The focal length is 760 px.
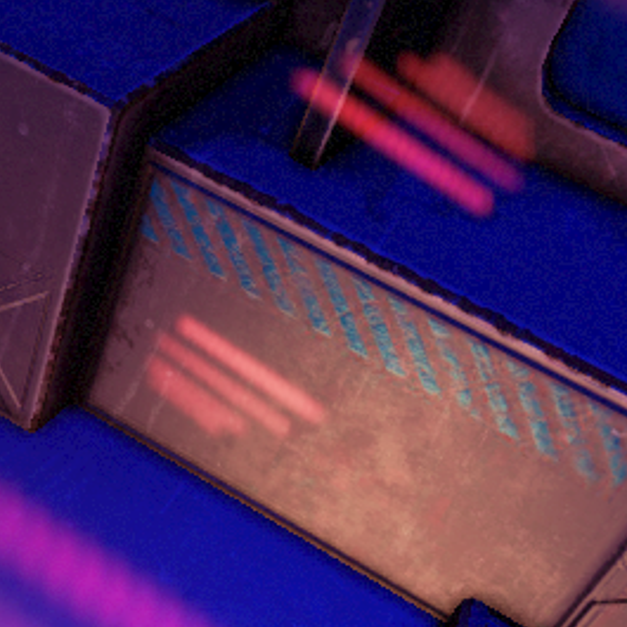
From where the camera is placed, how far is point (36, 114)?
1.28 meters

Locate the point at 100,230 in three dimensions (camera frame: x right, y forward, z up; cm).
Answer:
(-40, 140, 16)

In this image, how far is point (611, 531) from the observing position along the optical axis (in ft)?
4.55

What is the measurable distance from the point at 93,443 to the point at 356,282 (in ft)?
2.30

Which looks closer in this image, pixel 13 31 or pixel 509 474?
pixel 13 31

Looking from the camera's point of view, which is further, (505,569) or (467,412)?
(505,569)

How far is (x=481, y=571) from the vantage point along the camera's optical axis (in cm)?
152

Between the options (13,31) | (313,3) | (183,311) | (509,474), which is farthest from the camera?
(313,3)

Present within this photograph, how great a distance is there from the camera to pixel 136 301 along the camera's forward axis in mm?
1540

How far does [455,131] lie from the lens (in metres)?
1.69

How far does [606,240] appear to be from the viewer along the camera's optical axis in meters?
1.55

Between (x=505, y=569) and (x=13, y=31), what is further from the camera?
(x=505, y=569)

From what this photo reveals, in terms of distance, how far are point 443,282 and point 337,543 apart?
0.63m

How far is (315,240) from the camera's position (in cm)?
135

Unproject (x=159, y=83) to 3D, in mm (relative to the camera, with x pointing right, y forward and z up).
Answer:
(-271, 1313, 407)

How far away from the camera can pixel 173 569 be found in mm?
1467

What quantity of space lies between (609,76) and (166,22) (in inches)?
39.7

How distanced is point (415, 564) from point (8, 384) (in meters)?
0.91

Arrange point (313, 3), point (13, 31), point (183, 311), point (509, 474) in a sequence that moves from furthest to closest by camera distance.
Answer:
point (313, 3) → point (183, 311) → point (509, 474) → point (13, 31)

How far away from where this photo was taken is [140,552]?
4.82 ft

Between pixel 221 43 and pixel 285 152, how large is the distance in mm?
251

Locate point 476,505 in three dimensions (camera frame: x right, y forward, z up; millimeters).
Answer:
(310, 1461, -360)

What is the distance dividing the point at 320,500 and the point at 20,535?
58 cm
